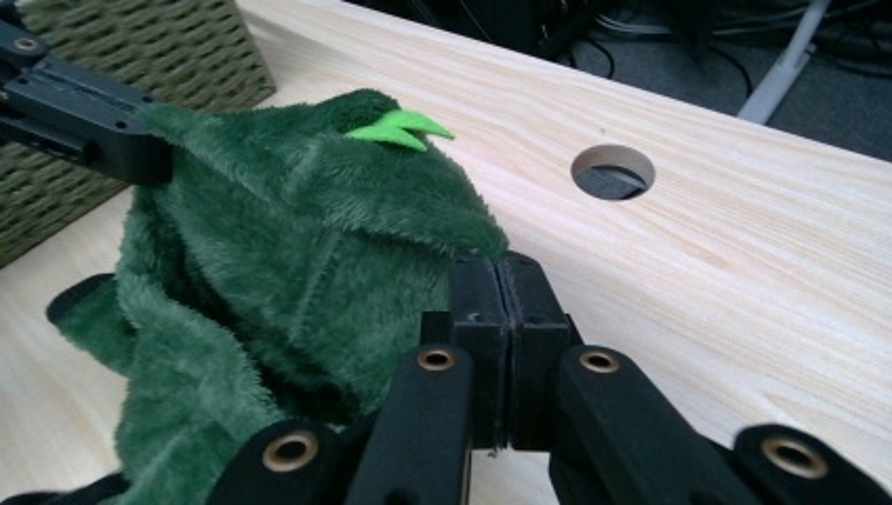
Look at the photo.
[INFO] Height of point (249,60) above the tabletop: 3 cm
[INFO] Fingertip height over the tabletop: 12 cm
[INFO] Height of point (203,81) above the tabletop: 4 cm
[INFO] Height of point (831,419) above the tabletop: 0 cm
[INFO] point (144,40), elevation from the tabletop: 8 cm
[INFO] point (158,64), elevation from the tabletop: 7 cm
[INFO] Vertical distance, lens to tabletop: 21 cm
